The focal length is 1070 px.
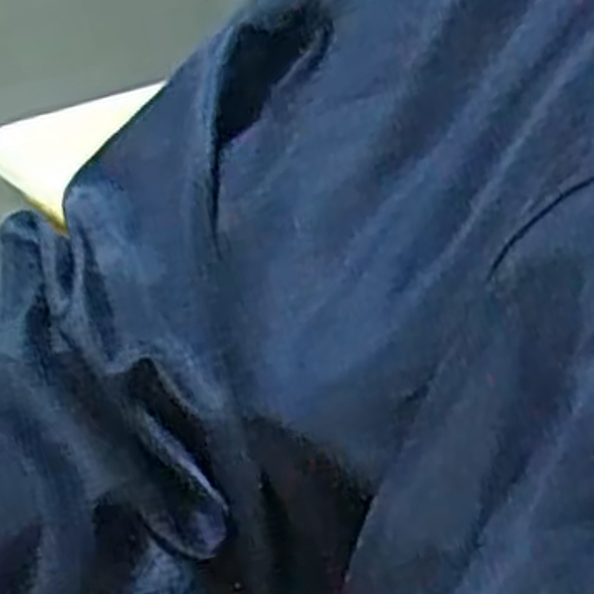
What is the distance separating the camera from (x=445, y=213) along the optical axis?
231mm

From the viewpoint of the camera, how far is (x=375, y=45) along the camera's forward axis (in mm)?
252

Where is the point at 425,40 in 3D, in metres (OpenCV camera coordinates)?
(0.027, -0.054, 0.245)

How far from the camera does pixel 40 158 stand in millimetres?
643

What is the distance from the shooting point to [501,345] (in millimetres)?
204

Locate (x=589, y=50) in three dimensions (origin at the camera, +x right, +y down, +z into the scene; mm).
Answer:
(55, -46, 218)

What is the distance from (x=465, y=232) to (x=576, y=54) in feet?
0.127

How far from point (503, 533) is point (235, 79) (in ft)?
0.456

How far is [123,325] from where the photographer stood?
28.0 centimetres

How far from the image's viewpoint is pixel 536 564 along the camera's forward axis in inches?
7.62

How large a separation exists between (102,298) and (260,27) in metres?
0.080

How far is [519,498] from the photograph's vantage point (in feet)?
0.648

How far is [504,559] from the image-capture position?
7.82 inches

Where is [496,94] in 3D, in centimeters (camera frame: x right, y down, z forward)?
(4.1, -4.1, 23.4)

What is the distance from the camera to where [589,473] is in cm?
18.8
